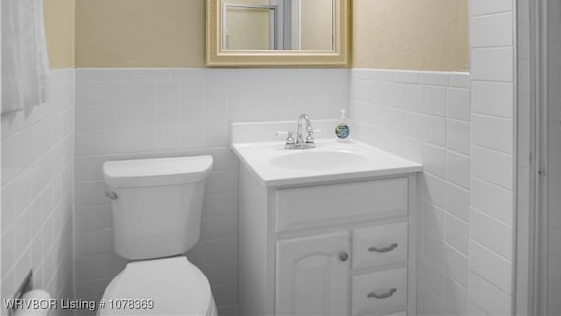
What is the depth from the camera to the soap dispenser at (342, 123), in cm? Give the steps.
Edges: (342, 109), (342, 140)
True size parallel to the image plane: about 15.9 cm
Apparent size = 140 - 109 = 31 px
Focal length: about 440 px
Distance = focal length * true size / apparent size = 440 * 15.9 / 31 = 225.7 cm
